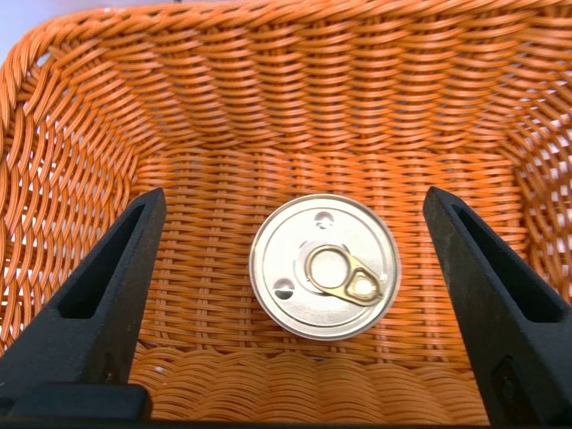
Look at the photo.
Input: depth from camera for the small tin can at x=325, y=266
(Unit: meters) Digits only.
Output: 0.189
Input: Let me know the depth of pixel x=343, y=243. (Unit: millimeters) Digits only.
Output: 192
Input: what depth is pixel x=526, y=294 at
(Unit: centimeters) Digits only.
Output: 9.0
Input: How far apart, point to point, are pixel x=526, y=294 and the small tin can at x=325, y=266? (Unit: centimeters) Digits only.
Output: 10.5
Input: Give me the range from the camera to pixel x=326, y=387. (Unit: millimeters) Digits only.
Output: 178
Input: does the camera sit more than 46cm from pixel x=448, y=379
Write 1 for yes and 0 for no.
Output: 0
